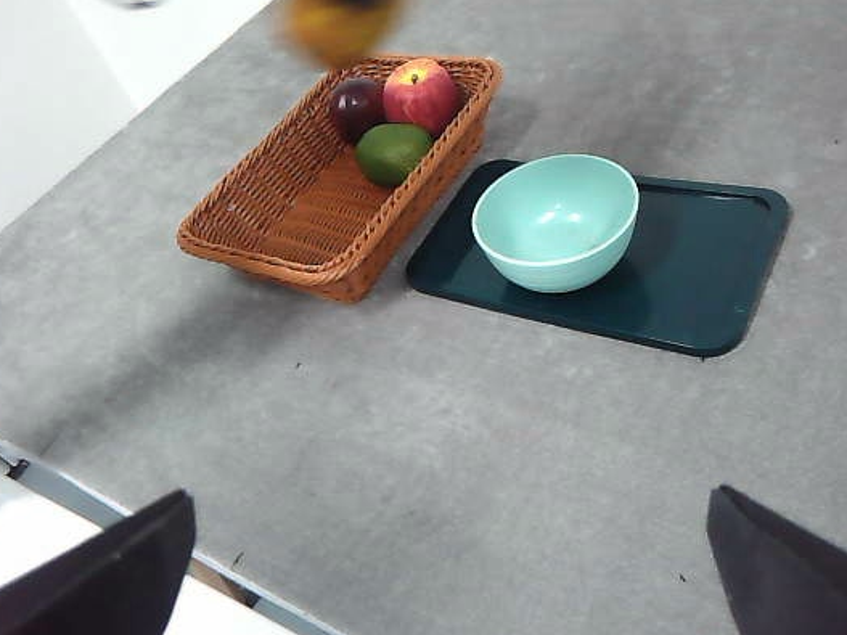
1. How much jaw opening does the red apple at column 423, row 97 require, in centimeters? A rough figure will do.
7 centimeters.
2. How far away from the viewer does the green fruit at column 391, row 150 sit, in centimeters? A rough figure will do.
63 centimeters.
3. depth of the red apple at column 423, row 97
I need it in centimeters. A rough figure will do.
64 centimeters.
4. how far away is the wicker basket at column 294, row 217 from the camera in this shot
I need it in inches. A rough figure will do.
27 inches.
